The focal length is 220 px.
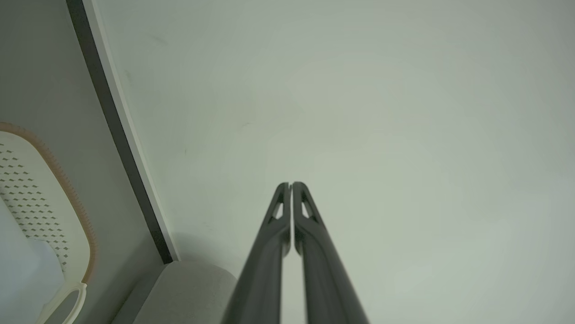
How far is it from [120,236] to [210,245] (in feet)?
0.918

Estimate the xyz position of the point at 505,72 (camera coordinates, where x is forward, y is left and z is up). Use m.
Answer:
(0.528, -0.531, 0.219)

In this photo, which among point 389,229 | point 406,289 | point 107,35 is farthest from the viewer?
point 406,289

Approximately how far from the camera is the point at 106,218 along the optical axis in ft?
1.925

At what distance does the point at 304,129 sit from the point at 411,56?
0.303 m

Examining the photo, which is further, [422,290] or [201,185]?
[422,290]

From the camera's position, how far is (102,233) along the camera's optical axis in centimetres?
57.1

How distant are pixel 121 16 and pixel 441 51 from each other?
73.9cm

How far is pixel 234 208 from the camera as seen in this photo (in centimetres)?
72.0

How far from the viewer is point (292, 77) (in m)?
0.551

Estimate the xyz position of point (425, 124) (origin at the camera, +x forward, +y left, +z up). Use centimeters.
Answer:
(59.4, -36.7, 9.9)

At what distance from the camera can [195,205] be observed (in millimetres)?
719

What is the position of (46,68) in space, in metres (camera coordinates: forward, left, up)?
(0.436, 0.497, 0.193)

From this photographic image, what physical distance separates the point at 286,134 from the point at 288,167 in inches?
4.00

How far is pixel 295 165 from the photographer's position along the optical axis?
0.652 meters

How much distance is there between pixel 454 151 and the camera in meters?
0.622

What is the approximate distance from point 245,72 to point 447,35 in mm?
470

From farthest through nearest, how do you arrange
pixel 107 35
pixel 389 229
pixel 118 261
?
1. pixel 389 229
2. pixel 118 261
3. pixel 107 35

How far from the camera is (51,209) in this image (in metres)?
0.351

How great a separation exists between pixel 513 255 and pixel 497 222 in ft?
0.671

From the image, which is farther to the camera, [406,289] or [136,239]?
[406,289]

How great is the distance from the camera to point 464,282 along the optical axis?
0.858 meters
